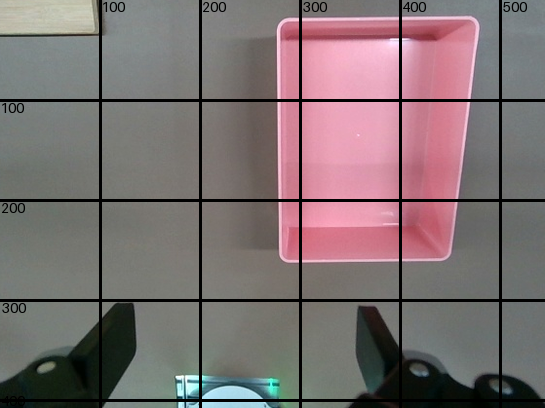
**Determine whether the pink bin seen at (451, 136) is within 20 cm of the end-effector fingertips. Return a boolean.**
False

